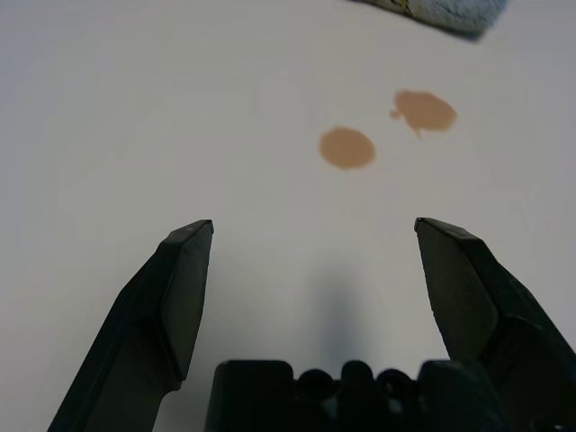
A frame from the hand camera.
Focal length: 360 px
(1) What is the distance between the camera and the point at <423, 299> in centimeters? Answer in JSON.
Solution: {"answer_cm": 17.5}
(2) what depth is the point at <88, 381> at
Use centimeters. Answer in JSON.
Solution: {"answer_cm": 6.4}
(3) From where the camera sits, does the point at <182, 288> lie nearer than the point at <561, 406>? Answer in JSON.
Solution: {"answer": false}
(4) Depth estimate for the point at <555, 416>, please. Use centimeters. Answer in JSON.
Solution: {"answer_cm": 6.4}
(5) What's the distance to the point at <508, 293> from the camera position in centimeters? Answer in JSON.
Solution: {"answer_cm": 7.7}
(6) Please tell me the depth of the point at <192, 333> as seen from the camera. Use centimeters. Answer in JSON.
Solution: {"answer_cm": 9.8}
